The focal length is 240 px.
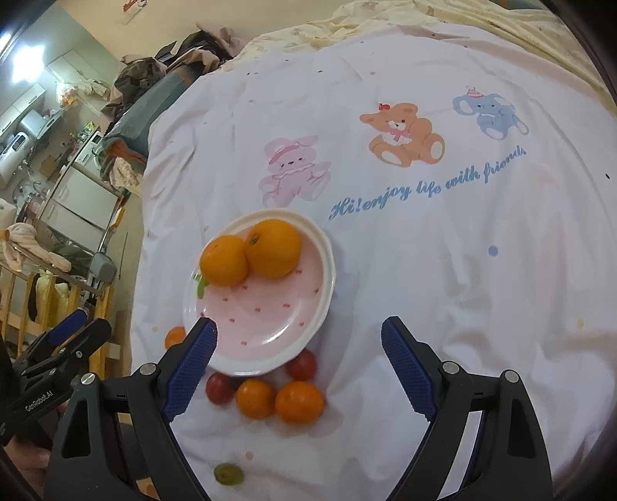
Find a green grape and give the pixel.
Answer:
[229, 473]

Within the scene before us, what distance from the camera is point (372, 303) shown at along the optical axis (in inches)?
8.02

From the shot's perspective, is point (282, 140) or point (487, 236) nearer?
point (487, 236)

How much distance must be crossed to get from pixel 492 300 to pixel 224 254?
0.274 m

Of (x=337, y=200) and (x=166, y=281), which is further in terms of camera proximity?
(x=166, y=281)

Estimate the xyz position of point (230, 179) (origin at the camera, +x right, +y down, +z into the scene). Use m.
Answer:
(-0.113, -0.127, 0.365)

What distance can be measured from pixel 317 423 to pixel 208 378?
14.1cm

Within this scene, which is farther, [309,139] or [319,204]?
[309,139]

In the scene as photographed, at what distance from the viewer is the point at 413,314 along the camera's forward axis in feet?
0.616

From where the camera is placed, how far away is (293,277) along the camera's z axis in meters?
0.263

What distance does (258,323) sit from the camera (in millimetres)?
255

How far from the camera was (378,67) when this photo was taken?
35.2 cm

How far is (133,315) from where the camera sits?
0.317 metres

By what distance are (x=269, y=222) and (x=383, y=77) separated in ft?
1.192

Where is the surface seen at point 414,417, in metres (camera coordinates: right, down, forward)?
(0.094, 0.131, 0.143)

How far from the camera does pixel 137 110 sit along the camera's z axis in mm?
412

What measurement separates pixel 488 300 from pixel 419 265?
0.076 meters

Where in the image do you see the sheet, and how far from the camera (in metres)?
(424,192), 0.227 metres

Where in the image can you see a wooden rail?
[23, 320]

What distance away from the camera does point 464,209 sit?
200 millimetres
